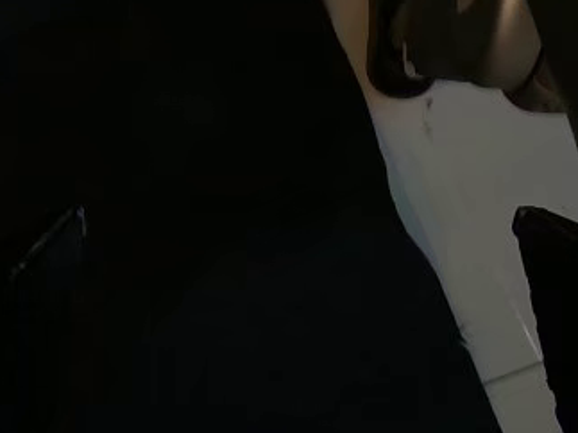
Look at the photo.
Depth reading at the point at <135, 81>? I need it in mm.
543 millimeters
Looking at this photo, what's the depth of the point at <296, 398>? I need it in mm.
652 millimeters
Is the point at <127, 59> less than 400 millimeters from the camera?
no
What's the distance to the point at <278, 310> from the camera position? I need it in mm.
621 millimeters
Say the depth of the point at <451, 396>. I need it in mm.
666 millimeters
